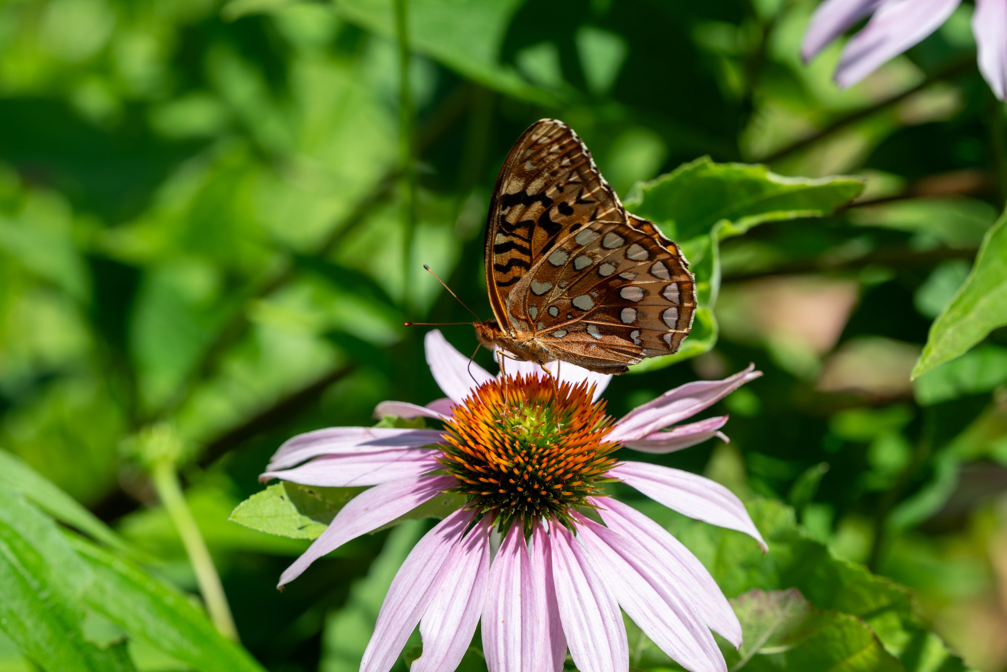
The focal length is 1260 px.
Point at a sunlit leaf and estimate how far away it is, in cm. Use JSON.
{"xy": [735, 197], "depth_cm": 24.2}
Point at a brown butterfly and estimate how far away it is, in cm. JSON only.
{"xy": [578, 263], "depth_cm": 24.8}
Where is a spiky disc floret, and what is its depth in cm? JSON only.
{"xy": [529, 449], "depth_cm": 23.4}
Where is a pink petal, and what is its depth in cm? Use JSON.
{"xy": [369, 516], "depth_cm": 21.5}
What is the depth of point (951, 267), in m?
0.31
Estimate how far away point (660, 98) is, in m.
0.30
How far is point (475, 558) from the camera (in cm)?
21.4
